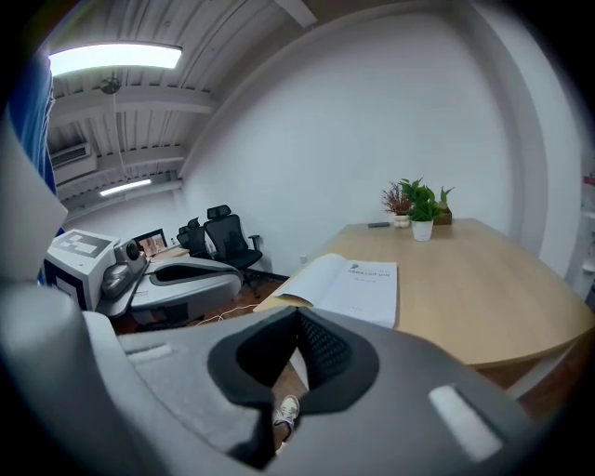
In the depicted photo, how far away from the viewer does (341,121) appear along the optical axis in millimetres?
903

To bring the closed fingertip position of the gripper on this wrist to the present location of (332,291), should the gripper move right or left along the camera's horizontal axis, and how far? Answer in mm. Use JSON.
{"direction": "right", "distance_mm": 100}

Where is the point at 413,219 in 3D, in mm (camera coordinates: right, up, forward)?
(530, 81, 546)

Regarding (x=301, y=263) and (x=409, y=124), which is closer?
(x=409, y=124)

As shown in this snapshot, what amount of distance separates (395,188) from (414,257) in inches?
19.20

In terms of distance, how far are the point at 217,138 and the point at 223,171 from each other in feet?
1.866

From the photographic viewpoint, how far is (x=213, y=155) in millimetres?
1923

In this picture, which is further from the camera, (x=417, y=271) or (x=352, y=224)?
(x=352, y=224)

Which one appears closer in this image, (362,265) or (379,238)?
(362,265)

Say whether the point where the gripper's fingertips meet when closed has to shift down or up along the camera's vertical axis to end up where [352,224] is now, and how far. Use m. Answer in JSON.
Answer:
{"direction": "up", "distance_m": 0.160}

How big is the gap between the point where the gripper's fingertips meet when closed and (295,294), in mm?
304

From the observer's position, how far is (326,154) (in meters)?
1.070

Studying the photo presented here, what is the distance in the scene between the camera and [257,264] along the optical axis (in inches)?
83.43

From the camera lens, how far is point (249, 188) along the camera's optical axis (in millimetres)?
1694

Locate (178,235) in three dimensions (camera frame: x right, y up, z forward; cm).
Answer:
(-289.1, 3.7, 274.4)

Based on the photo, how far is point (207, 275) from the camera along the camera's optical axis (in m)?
0.121

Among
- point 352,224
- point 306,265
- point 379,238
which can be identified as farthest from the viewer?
point 352,224

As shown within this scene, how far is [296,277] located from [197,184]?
3233 millimetres

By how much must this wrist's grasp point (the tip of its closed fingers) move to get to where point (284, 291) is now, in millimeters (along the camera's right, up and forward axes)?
(-41, -119, 320)

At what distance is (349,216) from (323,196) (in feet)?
0.944

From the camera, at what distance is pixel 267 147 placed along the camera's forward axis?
1.354 meters

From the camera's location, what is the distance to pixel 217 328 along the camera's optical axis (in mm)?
61

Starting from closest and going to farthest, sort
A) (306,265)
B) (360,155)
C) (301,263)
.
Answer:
1. (306,265)
2. (360,155)
3. (301,263)

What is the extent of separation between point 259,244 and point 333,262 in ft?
5.141

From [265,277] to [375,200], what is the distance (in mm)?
1791

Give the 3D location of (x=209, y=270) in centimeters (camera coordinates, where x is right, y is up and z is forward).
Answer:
(-9.4, -3.5, 13.1)

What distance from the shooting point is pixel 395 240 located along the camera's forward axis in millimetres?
632
